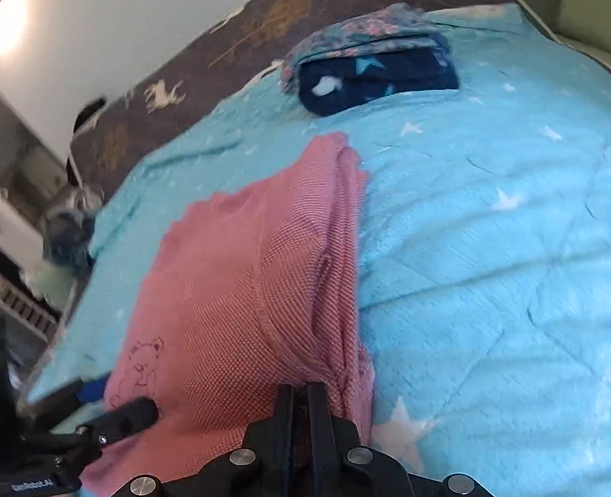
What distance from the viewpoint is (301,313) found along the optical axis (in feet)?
0.382

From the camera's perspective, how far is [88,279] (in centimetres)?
117.1

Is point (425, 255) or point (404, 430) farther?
point (425, 255)

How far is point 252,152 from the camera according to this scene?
1.523 feet

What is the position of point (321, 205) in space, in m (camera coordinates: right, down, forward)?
(0.008, -0.022, 0.165)

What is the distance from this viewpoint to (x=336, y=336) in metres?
0.118

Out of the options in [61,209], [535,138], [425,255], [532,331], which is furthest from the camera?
[61,209]

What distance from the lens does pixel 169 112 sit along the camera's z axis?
1162 millimetres

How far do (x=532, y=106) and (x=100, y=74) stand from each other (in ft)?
5.947

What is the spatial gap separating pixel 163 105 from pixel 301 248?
134.1cm

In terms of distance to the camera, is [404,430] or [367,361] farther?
[367,361]

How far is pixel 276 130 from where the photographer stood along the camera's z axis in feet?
1.588

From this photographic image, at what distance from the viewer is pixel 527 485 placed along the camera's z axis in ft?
0.207

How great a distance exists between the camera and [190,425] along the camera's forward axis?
0.123 m

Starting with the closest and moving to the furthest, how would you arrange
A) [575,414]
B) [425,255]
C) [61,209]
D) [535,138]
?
[575,414], [425,255], [535,138], [61,209]

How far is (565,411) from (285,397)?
101 mm

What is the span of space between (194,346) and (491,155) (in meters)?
0.231

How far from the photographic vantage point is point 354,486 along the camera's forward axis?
0.059 meters

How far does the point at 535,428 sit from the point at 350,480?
0.229 feet

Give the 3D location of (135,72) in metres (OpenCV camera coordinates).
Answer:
(-0.819, -0.918, 1.280)

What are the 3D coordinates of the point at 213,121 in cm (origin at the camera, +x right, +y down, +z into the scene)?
(-27.8, -40.4, 93.0)

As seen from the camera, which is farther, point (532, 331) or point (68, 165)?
point (68, 165)

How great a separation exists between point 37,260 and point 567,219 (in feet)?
12.179
